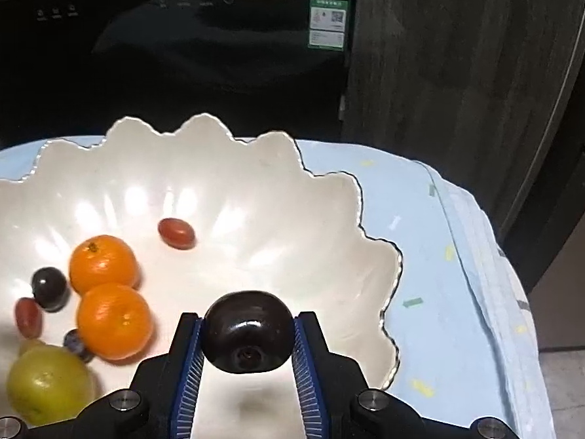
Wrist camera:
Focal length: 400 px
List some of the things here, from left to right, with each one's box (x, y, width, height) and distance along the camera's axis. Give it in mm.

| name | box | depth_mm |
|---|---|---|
| green round fruit | [7, 345, 88, 81] | 166 |
| red cherry tomato | [14, 297, 29, 42] | 228 |
| black round fruit | [31, 267, 38, 46] | 238 |
| blueberry | [62, 329, 32, 35] | 215 |
| red cherry tomato | [158, 218, 38, 32] | 278 |
| black round fruit | [200, 291, 95, 82] | 108 |

